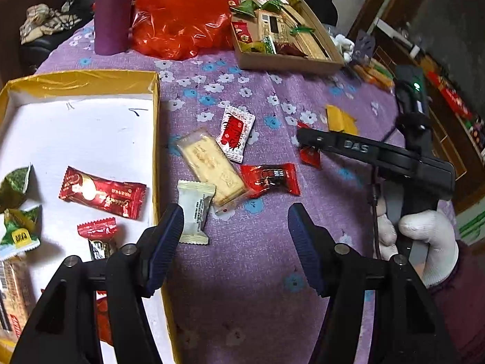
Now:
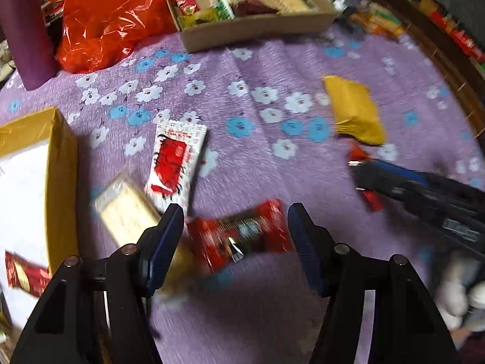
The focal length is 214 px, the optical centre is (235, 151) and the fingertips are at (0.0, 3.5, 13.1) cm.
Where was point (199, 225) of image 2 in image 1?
[248, 168]
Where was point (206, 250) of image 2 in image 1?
[252, 182]
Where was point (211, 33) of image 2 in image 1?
[261, 60]
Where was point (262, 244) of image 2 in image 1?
[285, 182]
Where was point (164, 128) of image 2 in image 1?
[230, 110]
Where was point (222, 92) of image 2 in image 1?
[263, 100]
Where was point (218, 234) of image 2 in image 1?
[260, 173]
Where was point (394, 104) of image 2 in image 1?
[371, 133]
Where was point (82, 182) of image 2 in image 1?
[161, 131]
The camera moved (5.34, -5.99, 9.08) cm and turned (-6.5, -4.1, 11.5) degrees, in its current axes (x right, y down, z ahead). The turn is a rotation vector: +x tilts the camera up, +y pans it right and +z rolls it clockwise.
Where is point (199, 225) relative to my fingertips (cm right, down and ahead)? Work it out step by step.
Match in image 1: (248, 168)
Lens distortion: small
Without the rotation = (248, 168) rotated by (6.5, 4.1, -11.5) degrees = (264, 139)
Disparity in y = 139 - 225 = -86 px
Pixels from centre = 139 - 151 = -12 px
Depth = (focal length * move down - pixels from centre * move ahead) / disparity = (214 * (-5.99) - (-12) * 9.08) / (-86) = (-1281.86 - (-108.96)) / (-86) = -1172.9 / (-86) = 13.6 cm
Right of the camera ≈ -2.4 cm
Down from the camera ≈ 4.9 cm
From the fingertips = (right, down, depth) - fingertips = (-2.4, 4.9, 13.6) - (0.0, 3.5, 13.1) = (-2.4, 1.4, 0.5) cm
Between the fingers? maybe
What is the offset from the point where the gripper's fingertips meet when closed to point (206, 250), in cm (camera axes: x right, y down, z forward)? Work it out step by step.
Match in image 1: (252, 182)
Lens distortion: too large to triangulate
Depth by eye ≈ 12.1 cm
Right of the camera ≈ -1.8 cm
Down from the camera ≈ 6.1 cm
From the fingertips = (right, down, depth) - fingertips = (-1.8, 6.1, 12.1) - (0.0, 3.5, 13.1) = (-1.8, 2.6, -1.0) cm
Between the fingers? no
